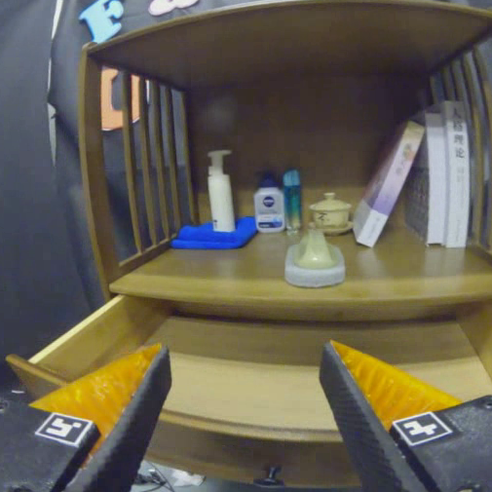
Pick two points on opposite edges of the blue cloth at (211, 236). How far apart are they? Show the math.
Physical span ~ 16.9 cm
Edges: (171, 243), (257, 230)
Span in pixels = sqrt((257 - 171)**2 + (243 - 230)**2) = 87 px
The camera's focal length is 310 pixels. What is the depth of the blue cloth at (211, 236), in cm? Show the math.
Distance = focal length * physical span / span in pixels = 310 * 16.9 / 87 = 60.2 cm
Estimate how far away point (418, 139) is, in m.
0.431
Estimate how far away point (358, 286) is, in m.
0.350
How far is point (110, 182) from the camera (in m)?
1.103
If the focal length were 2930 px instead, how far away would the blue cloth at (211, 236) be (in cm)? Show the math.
Distance = focal length * physical span / span in pixels = 2930 * 16.9 / 87 = 569.2 cm
